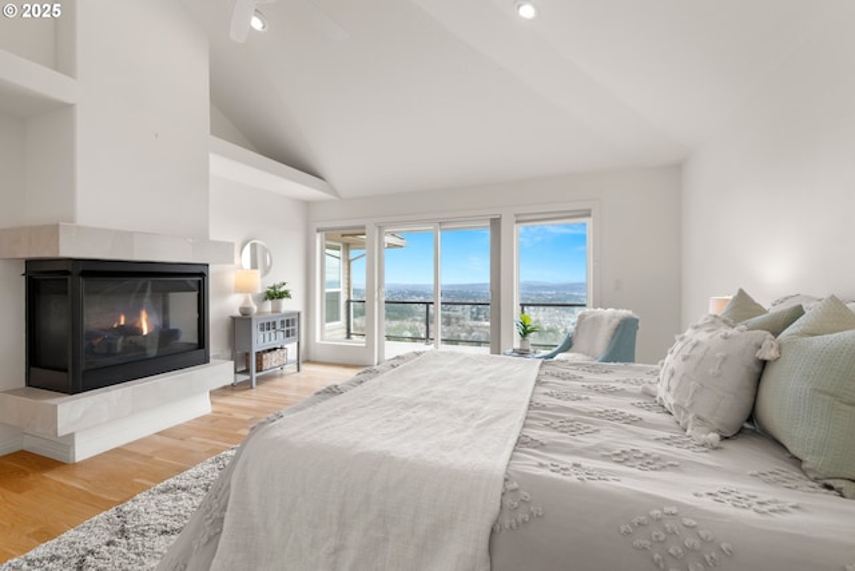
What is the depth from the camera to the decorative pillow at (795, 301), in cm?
182.9
